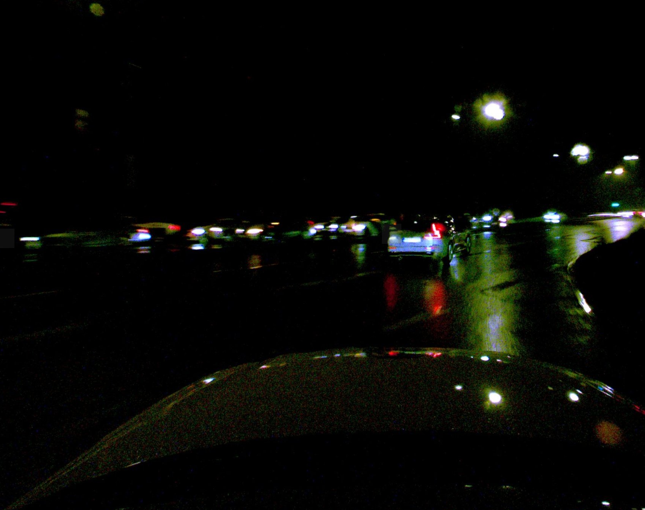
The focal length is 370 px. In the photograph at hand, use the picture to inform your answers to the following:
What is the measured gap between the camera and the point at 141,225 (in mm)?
21722

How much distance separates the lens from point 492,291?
21.9 feet

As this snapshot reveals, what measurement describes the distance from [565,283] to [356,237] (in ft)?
42.3

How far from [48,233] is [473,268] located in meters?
19.3

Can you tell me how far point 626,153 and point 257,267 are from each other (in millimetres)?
16882

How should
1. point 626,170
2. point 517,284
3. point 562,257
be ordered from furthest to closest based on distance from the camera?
point 626,170 > point 562,257 > point 517,284

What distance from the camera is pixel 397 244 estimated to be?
9.94 m

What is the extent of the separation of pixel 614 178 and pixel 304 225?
15474 millimetres

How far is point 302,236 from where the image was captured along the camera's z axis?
65.9 ft

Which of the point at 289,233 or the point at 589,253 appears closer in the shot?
the point at 589,253

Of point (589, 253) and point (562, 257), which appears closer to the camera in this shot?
point (589, 253)

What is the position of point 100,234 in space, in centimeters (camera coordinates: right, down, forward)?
(-1084, -111, 2048)

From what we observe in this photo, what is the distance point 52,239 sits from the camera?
19.4m

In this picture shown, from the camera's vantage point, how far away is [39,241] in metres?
19.1

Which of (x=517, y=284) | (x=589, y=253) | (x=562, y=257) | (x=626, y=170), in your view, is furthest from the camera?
(x=626, y=170)

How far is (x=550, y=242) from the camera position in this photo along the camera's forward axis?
15.5 metres

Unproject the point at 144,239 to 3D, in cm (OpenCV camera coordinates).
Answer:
(-943, -95, 2182)

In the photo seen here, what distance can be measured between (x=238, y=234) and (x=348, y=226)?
22.1 ft

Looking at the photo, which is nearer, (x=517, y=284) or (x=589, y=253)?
(x=517, y=284)

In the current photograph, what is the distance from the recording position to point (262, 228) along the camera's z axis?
60.8 ft

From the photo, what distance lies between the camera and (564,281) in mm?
7210

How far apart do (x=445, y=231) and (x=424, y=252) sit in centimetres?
122

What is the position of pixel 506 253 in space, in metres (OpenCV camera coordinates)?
(6.29, 0.01, 11.94)
